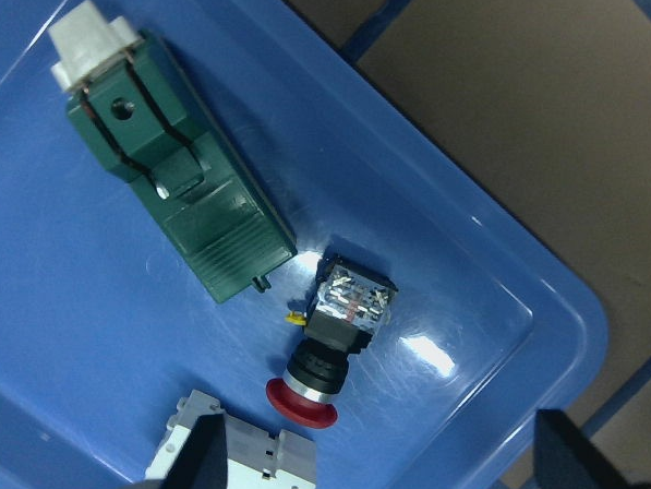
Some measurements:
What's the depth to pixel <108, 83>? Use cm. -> ~20.0 centimeters
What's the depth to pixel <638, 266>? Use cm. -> ~26.7 centimeters
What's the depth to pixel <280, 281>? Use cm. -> ~26.2 centimeters
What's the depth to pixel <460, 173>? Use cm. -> ~22.6 centimeters
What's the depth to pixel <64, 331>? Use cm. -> ~26.3 centimeters
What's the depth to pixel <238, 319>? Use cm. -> ~26.5 centimeters
